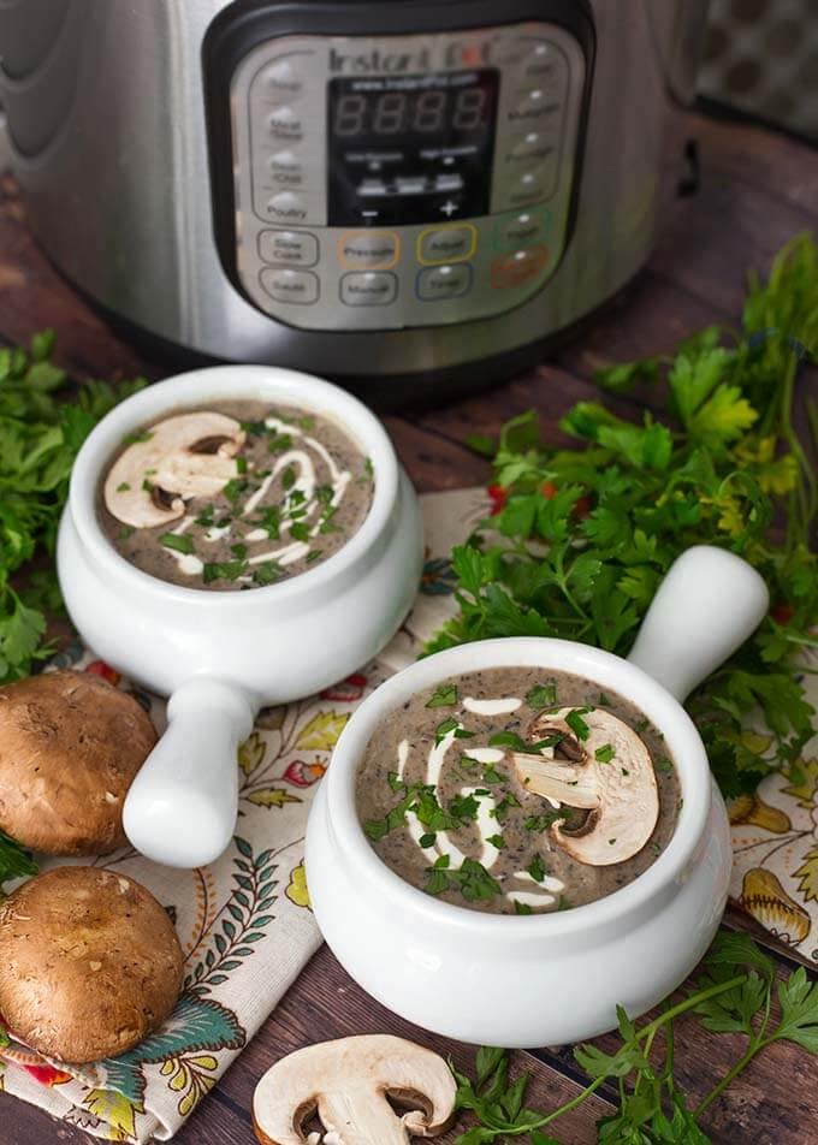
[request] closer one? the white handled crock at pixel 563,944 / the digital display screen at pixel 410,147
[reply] white handled crock
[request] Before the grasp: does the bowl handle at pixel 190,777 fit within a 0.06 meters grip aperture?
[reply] yes
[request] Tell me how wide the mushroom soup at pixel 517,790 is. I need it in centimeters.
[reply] 10.0
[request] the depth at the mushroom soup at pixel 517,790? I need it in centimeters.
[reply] 73.1
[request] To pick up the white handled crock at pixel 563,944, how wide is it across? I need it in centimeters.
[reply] 12.6
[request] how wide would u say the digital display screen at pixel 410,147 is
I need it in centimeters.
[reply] 6.3
